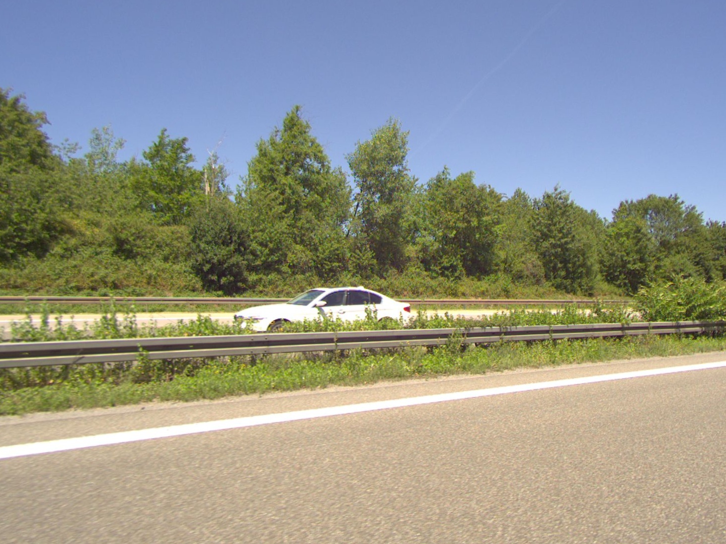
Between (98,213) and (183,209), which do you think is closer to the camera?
(98,213)

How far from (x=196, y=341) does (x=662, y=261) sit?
53.4 metres

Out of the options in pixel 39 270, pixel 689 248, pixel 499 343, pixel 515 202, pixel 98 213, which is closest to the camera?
pixel 499 343

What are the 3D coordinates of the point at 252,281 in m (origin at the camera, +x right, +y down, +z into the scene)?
(-6.86, 0.56, 30.48)

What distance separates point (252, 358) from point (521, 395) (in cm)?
411

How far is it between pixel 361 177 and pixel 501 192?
22050 mm

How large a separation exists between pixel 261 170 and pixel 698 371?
96.7 feet

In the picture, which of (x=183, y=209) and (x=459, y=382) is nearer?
(x=459, y=382)

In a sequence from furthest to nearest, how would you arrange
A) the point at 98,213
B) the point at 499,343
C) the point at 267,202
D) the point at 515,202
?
the point at 515,202 > the point at 267,202 > the point at 98,213 > the point at 499,343

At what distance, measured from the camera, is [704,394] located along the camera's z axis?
263 inches

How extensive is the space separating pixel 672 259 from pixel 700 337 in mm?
48152

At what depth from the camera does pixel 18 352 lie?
6.32 m

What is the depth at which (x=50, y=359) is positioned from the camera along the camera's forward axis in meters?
6.38

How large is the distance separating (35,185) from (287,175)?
14.4 metres

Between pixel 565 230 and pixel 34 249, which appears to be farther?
pixel 565 230

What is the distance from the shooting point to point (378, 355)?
8299mm

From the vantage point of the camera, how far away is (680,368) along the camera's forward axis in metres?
8.91

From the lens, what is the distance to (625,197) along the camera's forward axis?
208ft

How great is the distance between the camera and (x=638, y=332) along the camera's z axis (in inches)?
504

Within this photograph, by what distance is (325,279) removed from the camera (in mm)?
33160

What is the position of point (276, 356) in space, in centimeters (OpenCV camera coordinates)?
(-140, 130, 788)

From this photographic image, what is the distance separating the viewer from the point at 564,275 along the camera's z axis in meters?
46.4

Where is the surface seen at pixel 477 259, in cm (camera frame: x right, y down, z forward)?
(997, -107, 4232)
